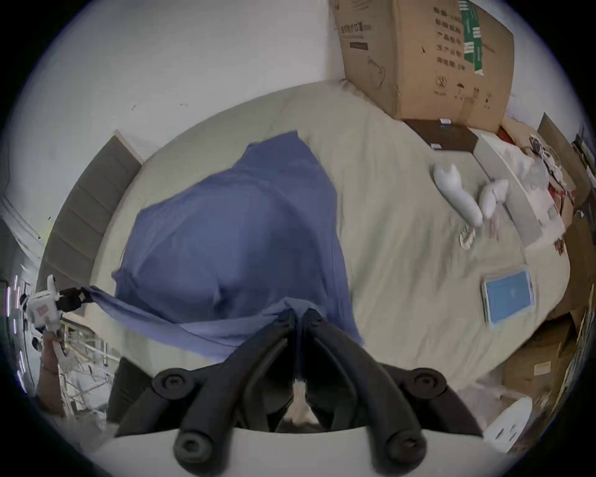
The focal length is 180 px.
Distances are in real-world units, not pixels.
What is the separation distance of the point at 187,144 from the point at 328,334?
932 millimetres

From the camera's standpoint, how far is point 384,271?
0.710 feet

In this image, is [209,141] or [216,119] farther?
[216,119]

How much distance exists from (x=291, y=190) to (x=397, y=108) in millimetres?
411

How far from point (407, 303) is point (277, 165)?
0.334m

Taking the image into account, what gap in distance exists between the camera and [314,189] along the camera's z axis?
300 mm

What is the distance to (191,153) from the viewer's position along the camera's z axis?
56.3 cm

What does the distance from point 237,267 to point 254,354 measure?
0.748 feet

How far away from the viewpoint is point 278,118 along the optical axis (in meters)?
0.500

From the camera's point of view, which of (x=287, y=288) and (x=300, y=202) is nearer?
(x=287, y=288)

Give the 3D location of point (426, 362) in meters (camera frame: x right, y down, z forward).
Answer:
(0.161, 0.154, 0.145)

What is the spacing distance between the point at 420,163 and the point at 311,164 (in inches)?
9.12

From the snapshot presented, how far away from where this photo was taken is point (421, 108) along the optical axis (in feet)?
1.084

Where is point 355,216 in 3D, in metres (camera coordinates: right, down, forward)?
(0.090, -0.035, 0.264)

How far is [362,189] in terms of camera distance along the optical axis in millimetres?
285

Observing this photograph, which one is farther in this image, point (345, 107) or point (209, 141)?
point (209, 141)

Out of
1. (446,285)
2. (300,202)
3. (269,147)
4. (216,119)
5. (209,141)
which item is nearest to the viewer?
(446,285)

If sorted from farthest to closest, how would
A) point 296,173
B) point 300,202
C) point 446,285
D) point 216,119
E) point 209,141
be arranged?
1. point 216,119
2. point 209,141
3. point 296,173
4. point 300,202
5. point 446,285

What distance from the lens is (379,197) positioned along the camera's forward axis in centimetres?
27.1

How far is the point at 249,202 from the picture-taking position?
0.311 meters

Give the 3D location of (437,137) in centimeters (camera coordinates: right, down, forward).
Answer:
(36.3, -26.3, 31.2)

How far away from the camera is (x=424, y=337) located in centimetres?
16.2

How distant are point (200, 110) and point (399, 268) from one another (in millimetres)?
1199
